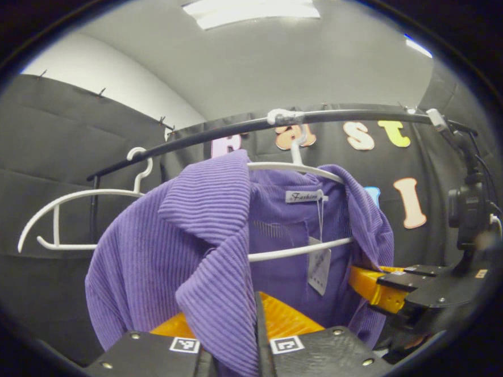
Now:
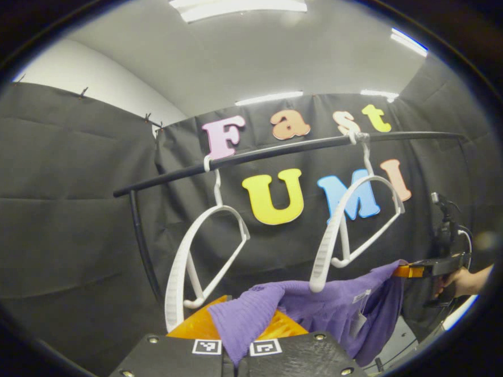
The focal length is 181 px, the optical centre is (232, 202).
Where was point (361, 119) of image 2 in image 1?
[376, 132]
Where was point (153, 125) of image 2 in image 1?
[166, 128]
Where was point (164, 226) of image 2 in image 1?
hidden
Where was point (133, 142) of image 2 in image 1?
[142, 142]
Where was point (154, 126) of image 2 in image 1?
[167, 129]
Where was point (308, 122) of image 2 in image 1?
[315, 132]
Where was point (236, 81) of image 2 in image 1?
[260, 91]
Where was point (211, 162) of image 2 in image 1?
[133, 156]
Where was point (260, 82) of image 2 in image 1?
[284, 93]
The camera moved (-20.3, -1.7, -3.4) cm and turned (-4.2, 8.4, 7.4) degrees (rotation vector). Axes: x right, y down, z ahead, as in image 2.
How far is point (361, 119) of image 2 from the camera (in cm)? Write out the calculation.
In image 1: (376, 132)
Lens distortion: too large to triangulate
Estimated depth ≈ 88.8 cm
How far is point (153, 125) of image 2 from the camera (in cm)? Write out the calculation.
In image 1: (166, 128)
Lens distortion: too large to triangulate
Estimated depth ≈ 130.3 cm
